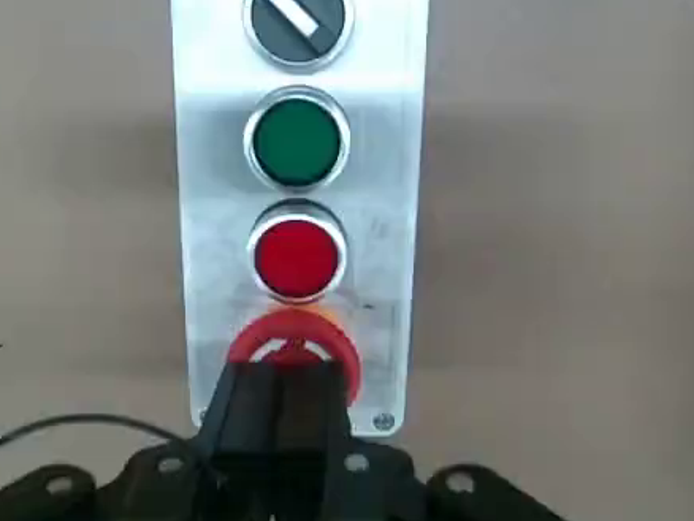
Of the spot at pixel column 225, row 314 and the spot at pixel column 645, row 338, the spot at pixel column 225, row 314 is higher.
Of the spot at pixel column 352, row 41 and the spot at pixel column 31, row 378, the spot at pixel column 31, row 378 is lower.
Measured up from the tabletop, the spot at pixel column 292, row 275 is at 8.0 cm.
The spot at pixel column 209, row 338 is 7.2 cm above the tabletop.
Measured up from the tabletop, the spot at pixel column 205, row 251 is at 7.1 cm.
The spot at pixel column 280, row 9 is 8.0 cm above the tabletop.
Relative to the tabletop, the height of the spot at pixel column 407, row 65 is 6.9 cm.
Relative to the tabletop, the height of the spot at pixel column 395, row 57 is 6.9 cm.
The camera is 24.3 cm above the tabletop.
